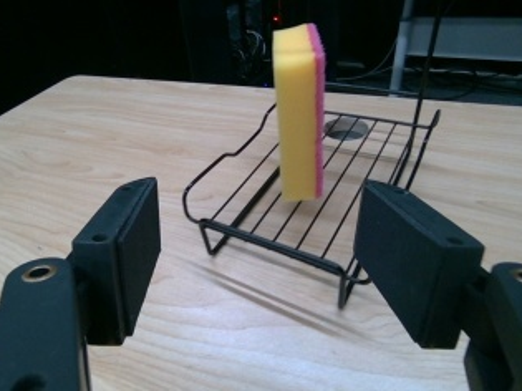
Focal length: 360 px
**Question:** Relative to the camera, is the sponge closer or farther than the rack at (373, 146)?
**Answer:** closer

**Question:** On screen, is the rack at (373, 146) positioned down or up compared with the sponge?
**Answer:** down

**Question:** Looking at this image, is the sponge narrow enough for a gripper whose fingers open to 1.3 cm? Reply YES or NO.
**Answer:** NO

